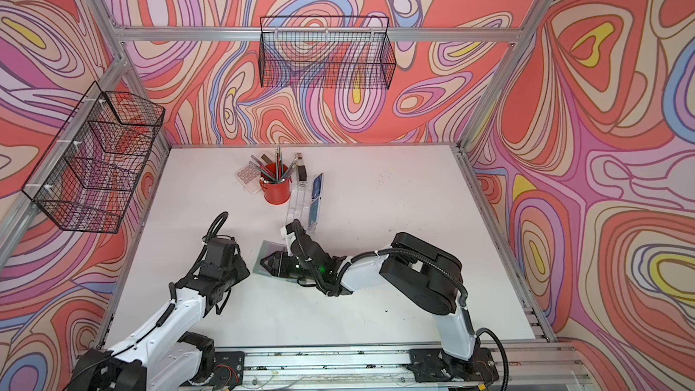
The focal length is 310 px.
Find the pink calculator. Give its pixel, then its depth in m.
(249, 175), 1.122 m
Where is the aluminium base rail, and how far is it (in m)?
(400, 381), 0.735 m
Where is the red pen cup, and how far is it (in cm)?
(275, 183), 100.6 cm
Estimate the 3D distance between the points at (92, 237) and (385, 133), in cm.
105.3
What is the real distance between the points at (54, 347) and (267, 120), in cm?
88.3
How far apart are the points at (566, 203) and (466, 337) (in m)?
0.47
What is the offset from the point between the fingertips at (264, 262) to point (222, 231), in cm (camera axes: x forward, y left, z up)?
-11.5, 9.2, 10.9
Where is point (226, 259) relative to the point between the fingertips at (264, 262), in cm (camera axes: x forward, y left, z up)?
-19.5, 6.0, 6.0
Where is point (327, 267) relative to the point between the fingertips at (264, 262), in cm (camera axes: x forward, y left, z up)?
-13.9, -17.1, 2.5
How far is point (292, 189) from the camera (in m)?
1.10
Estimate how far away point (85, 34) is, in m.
0.82
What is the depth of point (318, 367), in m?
0.76
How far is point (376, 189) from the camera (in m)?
1.11
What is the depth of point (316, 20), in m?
0.93
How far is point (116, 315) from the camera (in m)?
0.83
